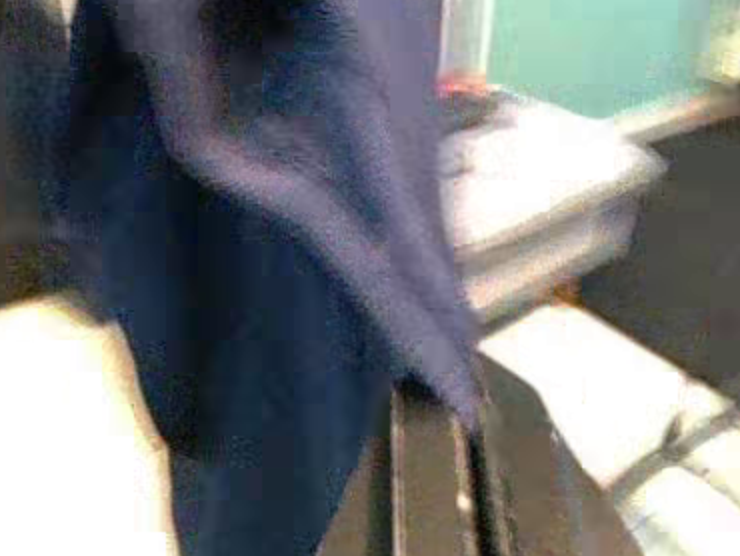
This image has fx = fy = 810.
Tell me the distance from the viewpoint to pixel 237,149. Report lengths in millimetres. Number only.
93
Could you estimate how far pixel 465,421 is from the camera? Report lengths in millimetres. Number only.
80
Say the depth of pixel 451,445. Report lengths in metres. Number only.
0.077
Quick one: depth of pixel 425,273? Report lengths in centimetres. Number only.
8.7
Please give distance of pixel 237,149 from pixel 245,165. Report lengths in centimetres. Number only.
0.4
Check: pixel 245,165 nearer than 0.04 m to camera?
no
